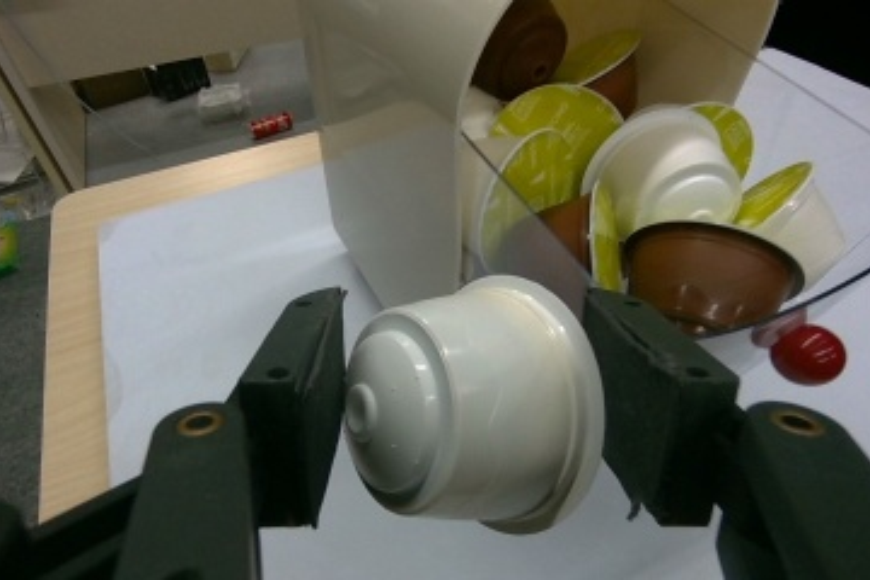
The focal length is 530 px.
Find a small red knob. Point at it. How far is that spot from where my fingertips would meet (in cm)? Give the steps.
Where the fingertips would meet: at (465, 325), depth ~ 11.4 cm
Small red knob: at (805, 354), depth ~ 14.2 cm
Ahead = object depth - fingertip depth = 14.2 - 11.4 = 2.8 cm
Right of the fingertips ~ 9.5 cm
Down from the fingertips ~ 1.0 cm
Straight-line distance = sqrt(ahead**2 + right**2 + down**2) = sqrt(2.8**2 + 9.5**2 + 1.0**2) = 10.0 cm
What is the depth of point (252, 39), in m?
1.479
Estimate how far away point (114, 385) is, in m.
0.292
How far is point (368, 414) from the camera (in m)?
0.088
